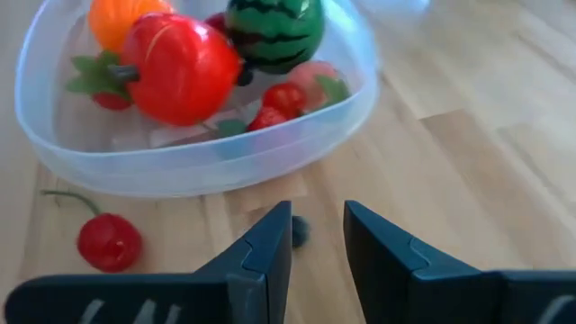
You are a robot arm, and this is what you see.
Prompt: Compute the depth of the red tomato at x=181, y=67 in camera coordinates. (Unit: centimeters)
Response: about 13.6 cm

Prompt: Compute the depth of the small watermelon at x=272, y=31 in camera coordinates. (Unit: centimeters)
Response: about 15.5 cm

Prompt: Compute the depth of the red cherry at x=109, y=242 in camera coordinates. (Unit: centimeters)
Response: about 12.2 cm

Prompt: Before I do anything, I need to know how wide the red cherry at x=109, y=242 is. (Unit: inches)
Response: about 1.1 in

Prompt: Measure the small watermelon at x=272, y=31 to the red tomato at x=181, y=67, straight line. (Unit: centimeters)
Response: about 5.2 cm

